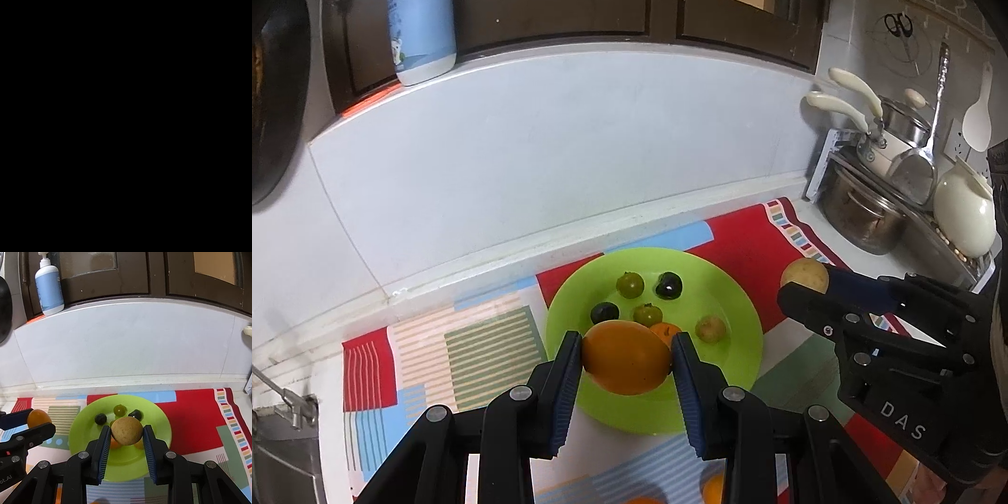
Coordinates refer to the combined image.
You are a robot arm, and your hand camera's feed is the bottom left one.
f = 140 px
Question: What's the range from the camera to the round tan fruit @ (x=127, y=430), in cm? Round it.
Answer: 10 centimetres.

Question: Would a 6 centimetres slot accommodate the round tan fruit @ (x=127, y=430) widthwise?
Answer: Yes.

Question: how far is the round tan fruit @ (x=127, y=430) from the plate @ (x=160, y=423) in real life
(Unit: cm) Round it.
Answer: 20 centimetres.

